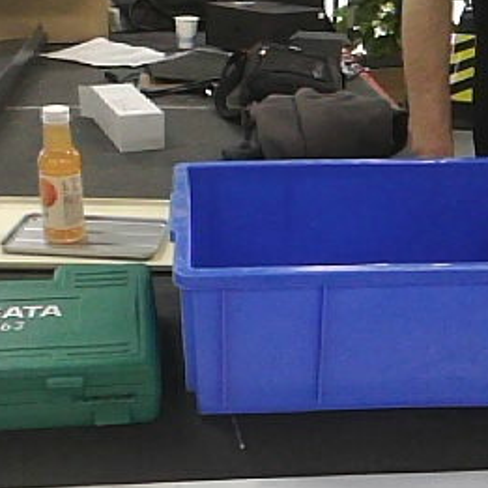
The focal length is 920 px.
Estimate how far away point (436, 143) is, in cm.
133.2
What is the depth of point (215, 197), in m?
1.195
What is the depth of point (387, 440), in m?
0.955
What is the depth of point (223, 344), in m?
0.930
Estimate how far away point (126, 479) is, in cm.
93.7
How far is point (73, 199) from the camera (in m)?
1.336
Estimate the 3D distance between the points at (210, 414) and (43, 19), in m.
2.113
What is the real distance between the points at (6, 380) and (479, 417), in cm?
49.5
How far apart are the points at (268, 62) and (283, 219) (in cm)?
97.2
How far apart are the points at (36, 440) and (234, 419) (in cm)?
20.5
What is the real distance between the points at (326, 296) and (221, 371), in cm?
13.4
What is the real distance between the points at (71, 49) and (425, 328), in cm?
210.6
